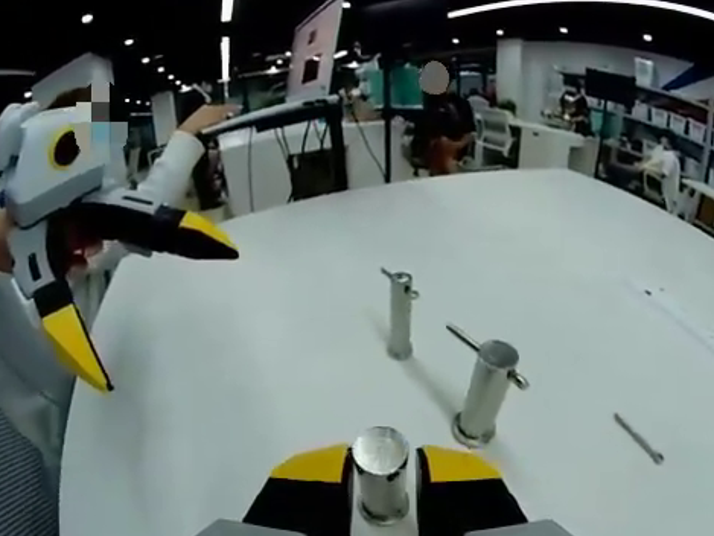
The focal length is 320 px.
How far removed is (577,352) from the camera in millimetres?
204

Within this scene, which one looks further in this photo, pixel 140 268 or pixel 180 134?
pixel 180 134

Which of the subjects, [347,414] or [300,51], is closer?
[347,414]

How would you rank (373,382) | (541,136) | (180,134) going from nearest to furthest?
1. (373,382)
2. (180,134)
3. (541,136)

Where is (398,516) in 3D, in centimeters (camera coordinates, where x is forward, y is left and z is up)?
(11.6, -1.8, -11.4)

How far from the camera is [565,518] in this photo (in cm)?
10.1

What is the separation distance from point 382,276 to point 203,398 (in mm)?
200

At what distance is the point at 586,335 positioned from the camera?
0.716 ft

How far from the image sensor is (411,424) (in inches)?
6.75

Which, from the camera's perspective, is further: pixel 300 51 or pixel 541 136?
pixel 541 136

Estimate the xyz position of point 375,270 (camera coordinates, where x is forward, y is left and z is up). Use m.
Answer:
(0.331, -0.019, -0.002)

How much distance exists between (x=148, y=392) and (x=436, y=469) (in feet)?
0.725

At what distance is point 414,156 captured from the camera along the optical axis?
7.767ft

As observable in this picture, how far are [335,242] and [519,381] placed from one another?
300 mm

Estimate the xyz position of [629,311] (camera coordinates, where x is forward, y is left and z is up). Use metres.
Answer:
(0.239, -0.275, -0.035)

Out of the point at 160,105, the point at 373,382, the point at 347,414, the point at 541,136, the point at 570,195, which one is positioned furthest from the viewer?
the point at 160,105

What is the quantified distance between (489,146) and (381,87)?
2299 mm

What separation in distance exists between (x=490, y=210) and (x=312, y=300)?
33.3cm

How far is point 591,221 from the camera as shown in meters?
0.450

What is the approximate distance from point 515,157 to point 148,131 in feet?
16.959

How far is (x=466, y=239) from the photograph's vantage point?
1.260 feet

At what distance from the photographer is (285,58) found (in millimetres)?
4320

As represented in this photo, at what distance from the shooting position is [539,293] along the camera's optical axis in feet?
0.909
